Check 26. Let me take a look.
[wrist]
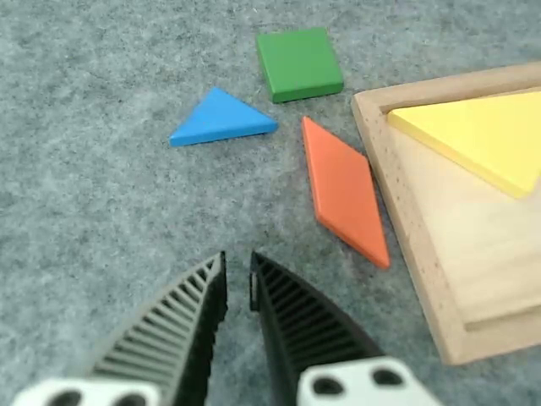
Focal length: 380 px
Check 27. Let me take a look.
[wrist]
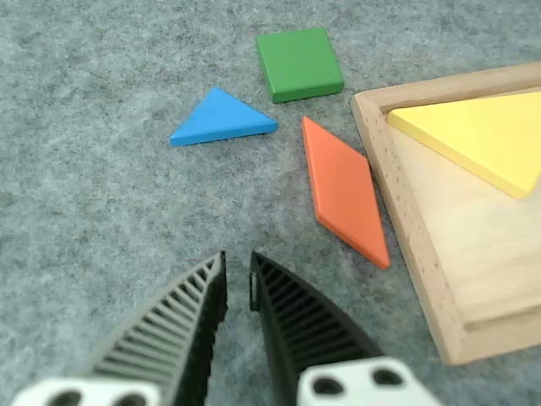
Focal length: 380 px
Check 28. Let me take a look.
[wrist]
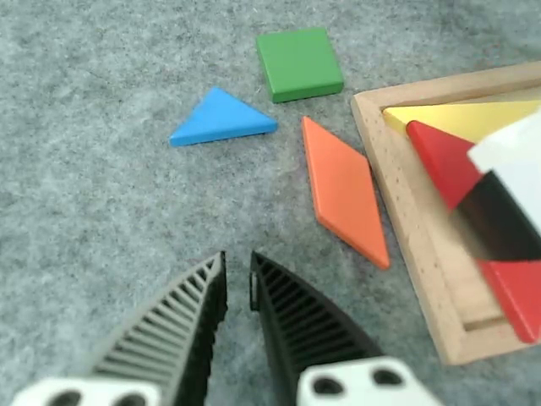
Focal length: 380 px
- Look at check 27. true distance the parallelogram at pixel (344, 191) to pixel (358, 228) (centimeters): 1.6
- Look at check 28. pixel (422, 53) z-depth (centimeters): 18.5
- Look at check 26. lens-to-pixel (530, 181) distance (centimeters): 15.7
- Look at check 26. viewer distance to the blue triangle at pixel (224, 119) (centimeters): 16.4
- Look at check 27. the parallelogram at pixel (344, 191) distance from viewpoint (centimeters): 15.2
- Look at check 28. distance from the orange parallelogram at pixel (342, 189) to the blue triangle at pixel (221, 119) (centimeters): 5.9
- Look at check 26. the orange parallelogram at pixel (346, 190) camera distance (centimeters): 15.3
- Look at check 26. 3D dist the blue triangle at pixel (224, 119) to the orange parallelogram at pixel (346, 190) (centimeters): 5.9
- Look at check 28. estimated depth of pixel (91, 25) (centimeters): 18.7
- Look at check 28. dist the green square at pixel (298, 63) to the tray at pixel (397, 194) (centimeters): 7.4
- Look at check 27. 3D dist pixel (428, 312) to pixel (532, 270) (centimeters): 4.4
